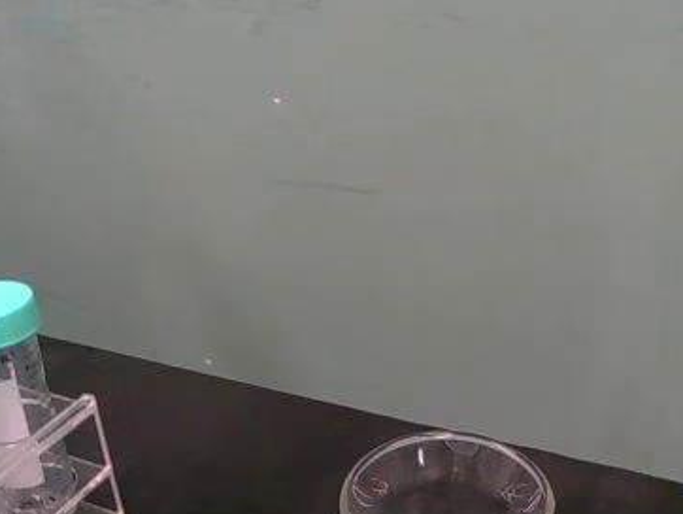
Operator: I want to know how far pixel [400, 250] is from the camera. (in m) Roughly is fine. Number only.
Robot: 0.79
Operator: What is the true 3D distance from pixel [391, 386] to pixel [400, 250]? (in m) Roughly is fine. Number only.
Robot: 0.19
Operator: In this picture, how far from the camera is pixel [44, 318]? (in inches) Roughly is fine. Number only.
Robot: 43
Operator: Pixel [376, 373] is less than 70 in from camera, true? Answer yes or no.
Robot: yes
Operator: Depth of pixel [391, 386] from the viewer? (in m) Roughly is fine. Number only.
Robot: 0.89
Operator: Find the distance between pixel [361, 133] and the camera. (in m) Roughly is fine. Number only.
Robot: 0.75
